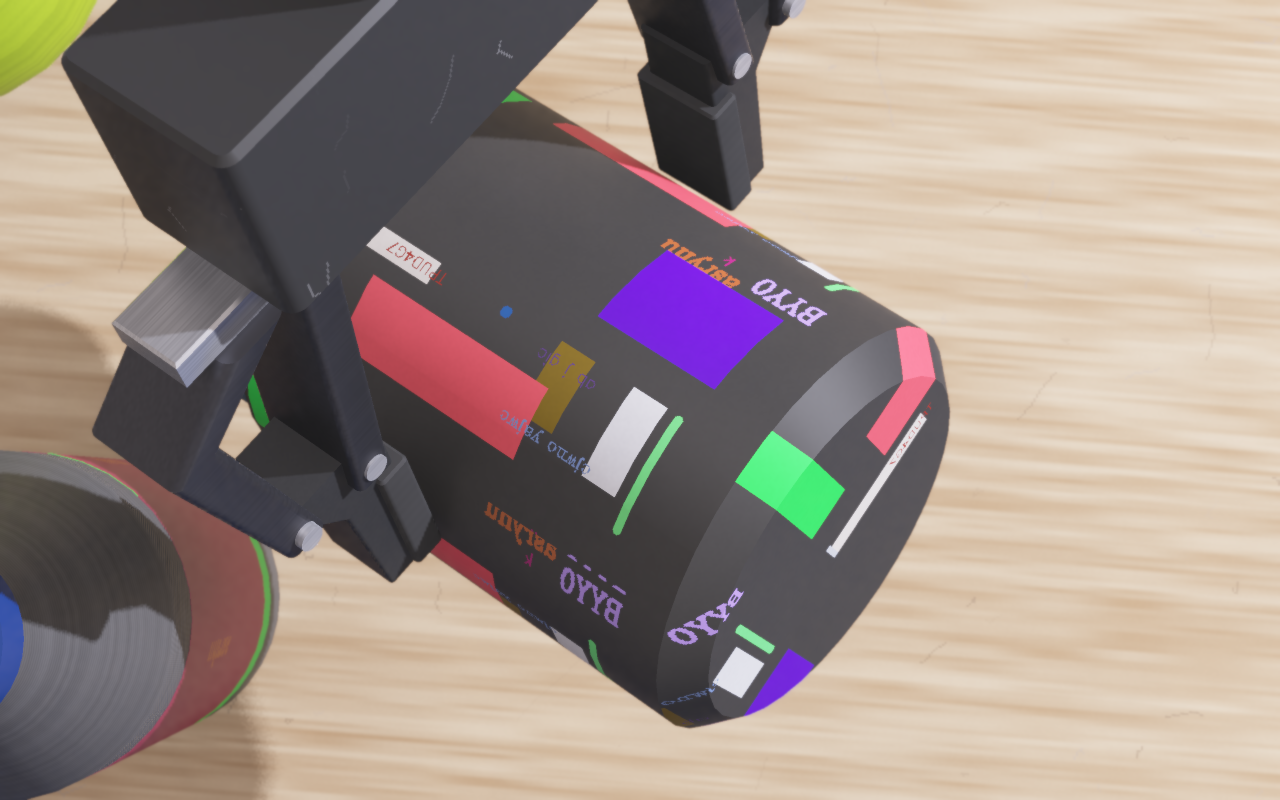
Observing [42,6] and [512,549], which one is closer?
[512,549]

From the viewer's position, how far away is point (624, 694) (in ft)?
1.848

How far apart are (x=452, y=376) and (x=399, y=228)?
2.8cm

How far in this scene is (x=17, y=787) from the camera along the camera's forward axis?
42.8 cm

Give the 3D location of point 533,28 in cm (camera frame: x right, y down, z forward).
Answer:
(-1.5, -5.2, 35.8)

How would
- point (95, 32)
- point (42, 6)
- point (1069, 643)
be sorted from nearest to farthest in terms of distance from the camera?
point (95, 32), point (42, 6), point (1069, 643)

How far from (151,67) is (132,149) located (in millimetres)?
15

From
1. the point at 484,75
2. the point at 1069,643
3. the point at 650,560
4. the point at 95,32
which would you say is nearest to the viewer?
the point at 95,32

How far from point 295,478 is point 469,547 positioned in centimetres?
4.5

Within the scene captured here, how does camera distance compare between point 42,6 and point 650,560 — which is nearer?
point 650,560

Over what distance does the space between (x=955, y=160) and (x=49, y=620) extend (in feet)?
0.809

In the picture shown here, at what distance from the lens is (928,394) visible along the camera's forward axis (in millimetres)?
430

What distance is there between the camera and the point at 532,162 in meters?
0.436

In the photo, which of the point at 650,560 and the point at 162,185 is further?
the point at 650,560

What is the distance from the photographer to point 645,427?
406 mm

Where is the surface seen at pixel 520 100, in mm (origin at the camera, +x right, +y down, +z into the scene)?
(-21, -53, 456)

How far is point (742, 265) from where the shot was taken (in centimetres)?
42.3

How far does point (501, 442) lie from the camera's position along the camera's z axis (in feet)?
1.368

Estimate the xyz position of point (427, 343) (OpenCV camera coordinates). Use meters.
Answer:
(-0.035, -0.009, 0.423)

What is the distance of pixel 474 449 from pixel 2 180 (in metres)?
0.195

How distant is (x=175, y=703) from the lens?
1.507 ft

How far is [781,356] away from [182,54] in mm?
119

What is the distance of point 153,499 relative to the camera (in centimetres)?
46.5
